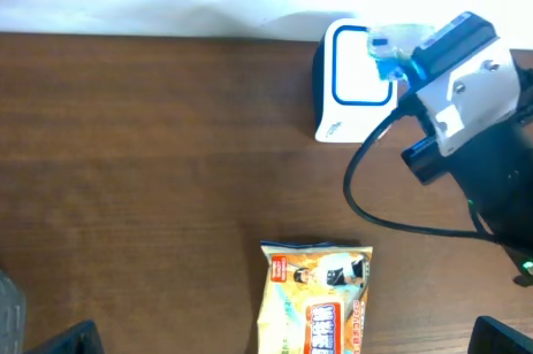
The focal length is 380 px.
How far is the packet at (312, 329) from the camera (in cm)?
43.5
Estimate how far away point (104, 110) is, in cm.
43.1
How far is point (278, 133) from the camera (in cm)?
47.0
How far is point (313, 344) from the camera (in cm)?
41.2
